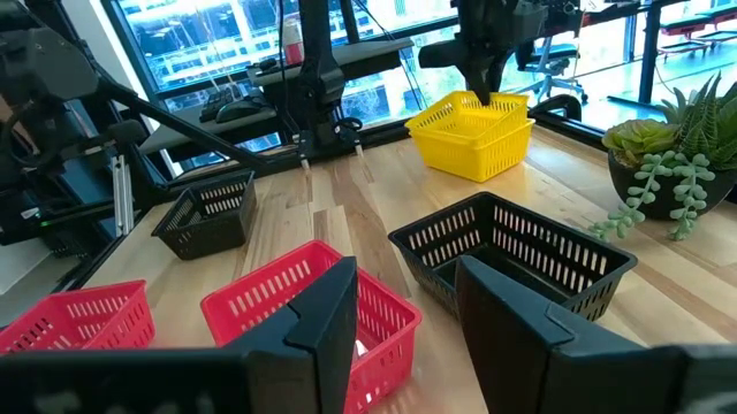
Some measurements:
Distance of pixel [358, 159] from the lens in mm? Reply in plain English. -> That's 720mm.
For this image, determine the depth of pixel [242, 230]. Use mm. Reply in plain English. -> Maybe 498mm.
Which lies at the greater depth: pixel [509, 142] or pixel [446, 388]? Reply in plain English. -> Pixel [509, 142] is the farther one.
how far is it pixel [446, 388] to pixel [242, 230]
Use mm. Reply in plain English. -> Close to 344mm.
